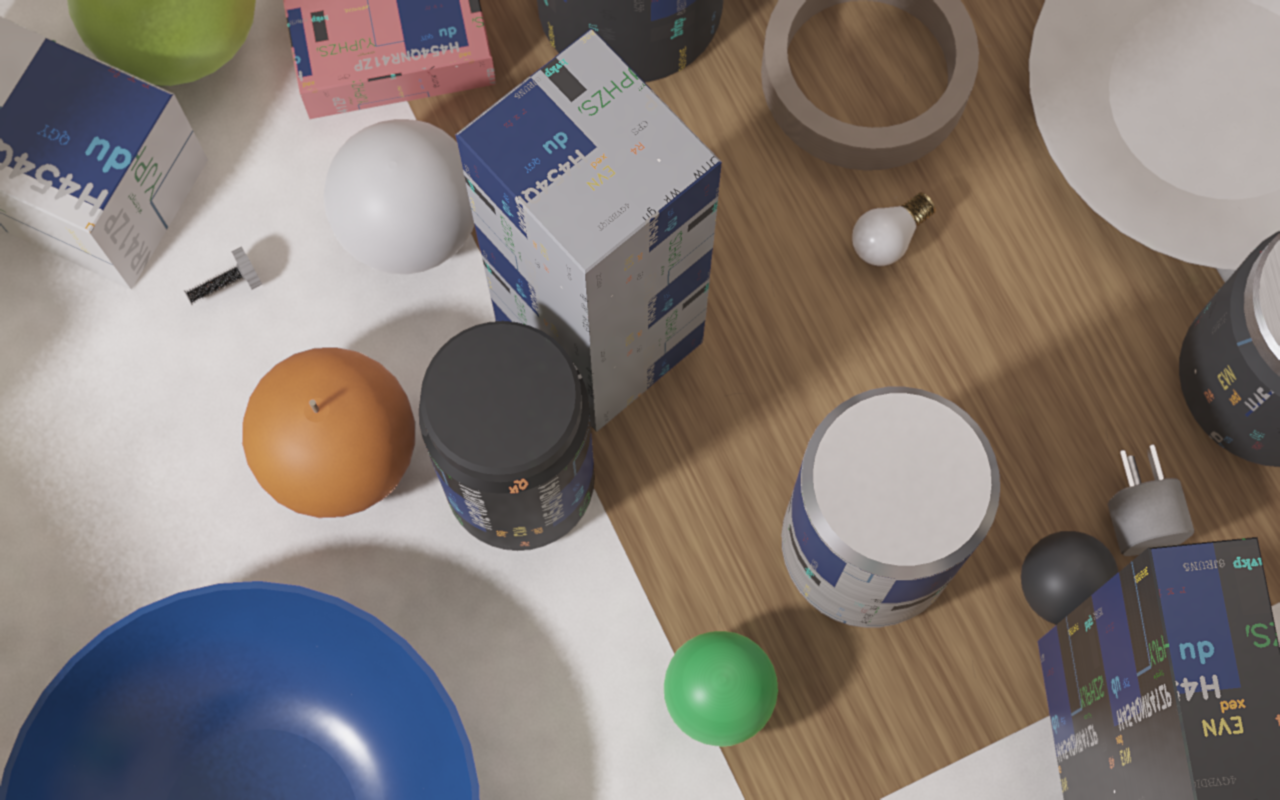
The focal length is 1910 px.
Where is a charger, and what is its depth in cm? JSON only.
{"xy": [1148, 509], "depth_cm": 78.0}
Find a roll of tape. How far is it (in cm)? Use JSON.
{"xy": [868, 141], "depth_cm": 84.0}
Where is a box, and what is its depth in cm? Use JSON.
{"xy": [595, 219], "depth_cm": 64.5}
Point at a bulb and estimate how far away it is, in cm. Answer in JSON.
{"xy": [890, 230], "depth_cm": 82.7}
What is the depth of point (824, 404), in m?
0.830
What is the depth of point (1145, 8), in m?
0.880
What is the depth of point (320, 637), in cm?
77.1
